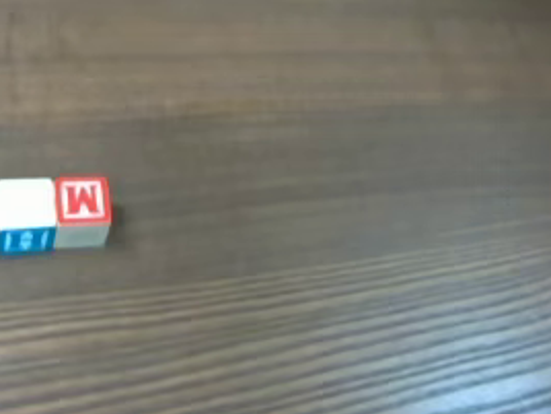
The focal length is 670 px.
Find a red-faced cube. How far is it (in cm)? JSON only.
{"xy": [81, 190], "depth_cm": 38.1}
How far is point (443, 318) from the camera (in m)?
0.445
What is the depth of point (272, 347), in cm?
39.5
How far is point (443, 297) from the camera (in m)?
0.454
